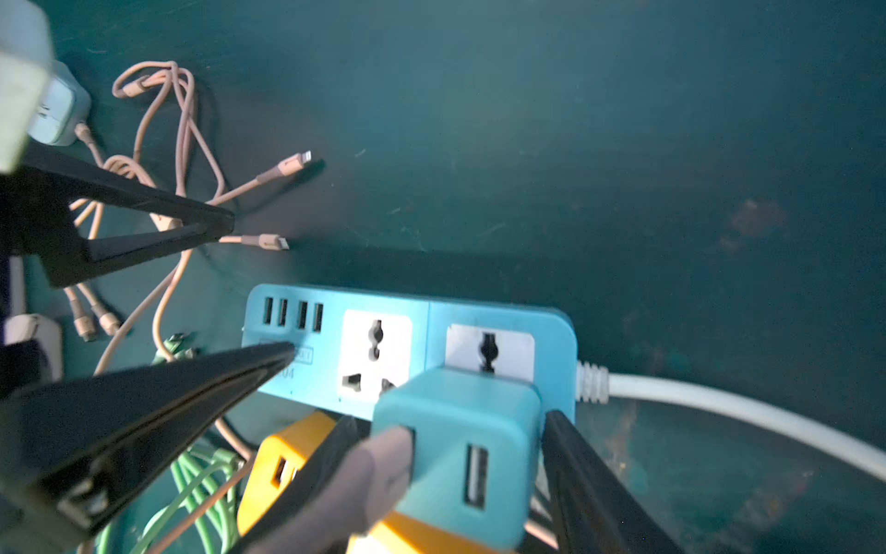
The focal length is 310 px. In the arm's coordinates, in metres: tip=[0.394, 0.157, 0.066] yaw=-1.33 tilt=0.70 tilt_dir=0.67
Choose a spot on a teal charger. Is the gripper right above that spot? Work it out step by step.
Teal charger: at (460, 441)
Where the gripper would land: (445, 437)
Offset right in the image ≈ 0.009 m
Offset up in the image ≈ 0.005 m
Image right, in the arm's axes = (cos(yaw), sin(yaw)) = (cos(-1.33), sin(-1.33)) = (0.238, -0.971)
Image up, in the arm's axes = (-sin(yaw), cos(yaw)) = (0.971, 0.238)
Move = offset right · image right + offset up · image up = 0.009 · (0.238, -0.971) + 0.005 · (0.971, 0.238) = (0.007, -0.008) m
New position = tip + move = (0.394, 0.157) + (0.007, -0.008) = (0.401, 0.149) m
Length of the move = √(0.007² + (-0.008)²) = 0.011 m
Lined up (within 0.02 m)? 0.011 < 0.02, so yes
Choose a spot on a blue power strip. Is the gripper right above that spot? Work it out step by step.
Blue power strip: at (412, 307)
Where the gripper would land: (445, 437)
Offset right in the image ≈ -0.022 m
Offset up in the image ≈ 0.037 m
Image right, in the arm's axes = (cos(yaw), sin(yaw)) = (cos(-1.33), sin(-1.33)) = (0.238, -0.971)
Image up, in the arm's axes = (-sin(yaw), cos(yaw)) = (0.971, 0.238)
Move = offset right · image right + offset up · image up = -0.022 · (0.238, -0.971) + 0.037 · (0.971, 0.238) = (0.031, 0.030) m
New position = tip + move = (0.394, 0.157) + (0.031, 0.030) = (0.425, 0.187) m
Length of the move = √(0.031² + 0.030²) = 0.043 m
Lined up (within 0.02 m)? 0.043 ≥ 0.02, so no
